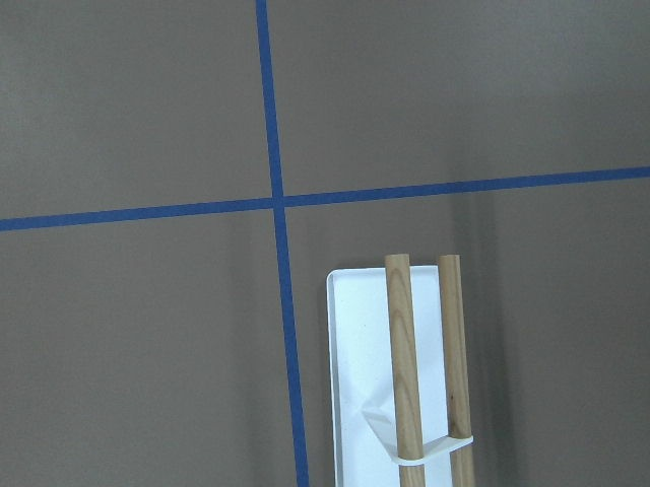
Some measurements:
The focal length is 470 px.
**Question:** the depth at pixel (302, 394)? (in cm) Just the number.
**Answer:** 40.4

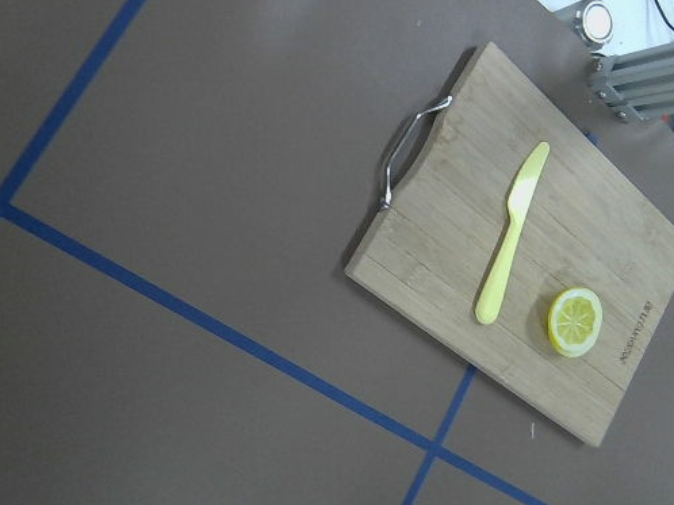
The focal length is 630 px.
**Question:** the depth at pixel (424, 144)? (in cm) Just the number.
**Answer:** 53.7

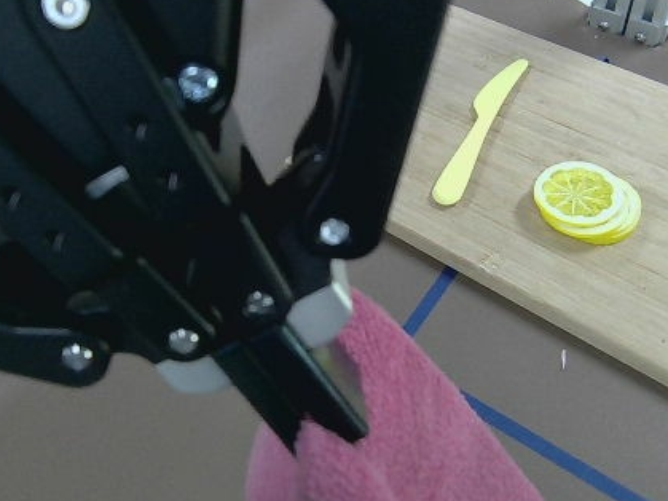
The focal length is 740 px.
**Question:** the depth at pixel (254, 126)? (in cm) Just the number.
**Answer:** 64.2

